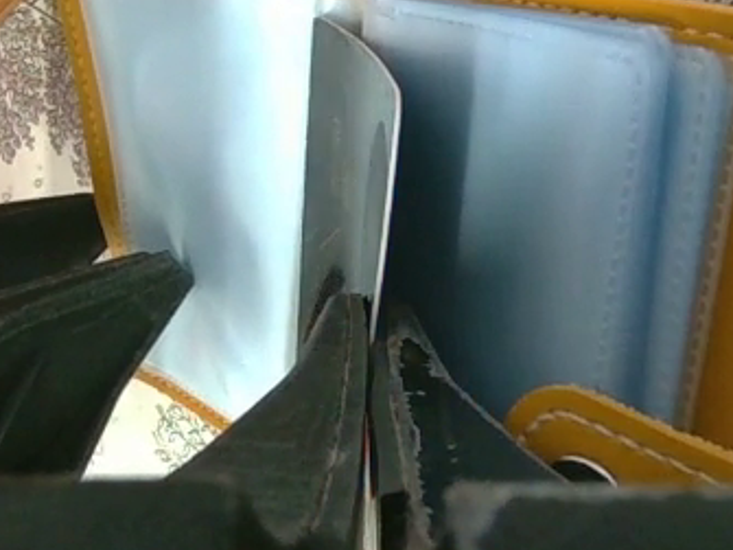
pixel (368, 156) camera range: 5.3 inches
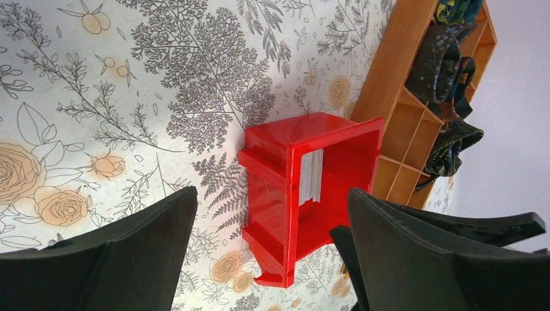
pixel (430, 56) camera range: 11.9 inches
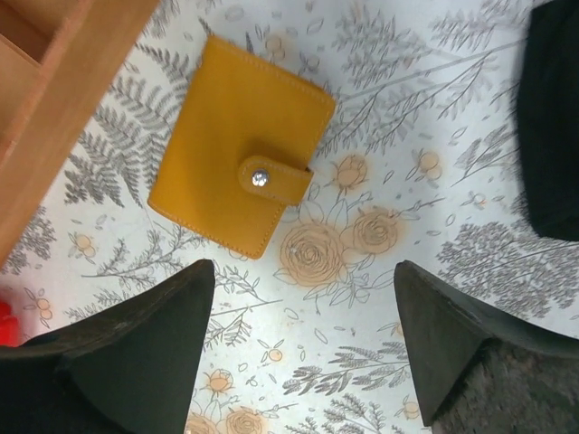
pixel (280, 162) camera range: 8.6 inches
